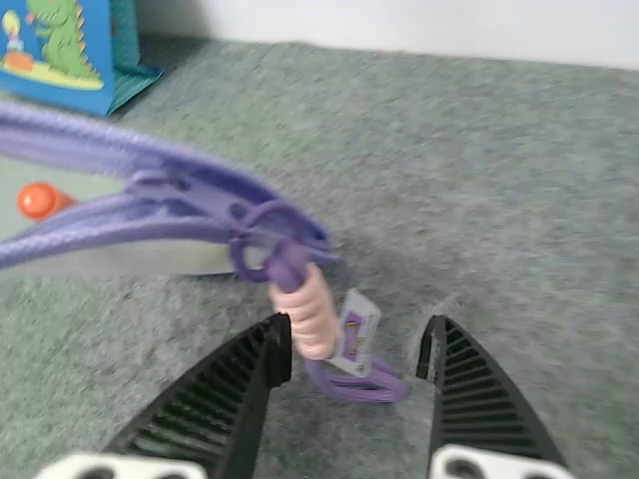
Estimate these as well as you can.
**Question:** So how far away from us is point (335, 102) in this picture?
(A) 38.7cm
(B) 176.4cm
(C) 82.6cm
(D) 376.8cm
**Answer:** (A) 38.7cm

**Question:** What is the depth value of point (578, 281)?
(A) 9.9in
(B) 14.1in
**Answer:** (A) 9.9in

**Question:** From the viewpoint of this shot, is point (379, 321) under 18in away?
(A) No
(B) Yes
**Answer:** (B) Yes

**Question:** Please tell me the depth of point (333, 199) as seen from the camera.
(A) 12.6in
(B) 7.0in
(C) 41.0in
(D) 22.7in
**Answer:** (A) 12.6in

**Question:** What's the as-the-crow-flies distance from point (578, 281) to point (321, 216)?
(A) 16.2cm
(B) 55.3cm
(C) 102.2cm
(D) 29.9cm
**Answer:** (A) 16.2cm

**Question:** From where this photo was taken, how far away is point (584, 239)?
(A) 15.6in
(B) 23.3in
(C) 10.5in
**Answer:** (C) 10.5in

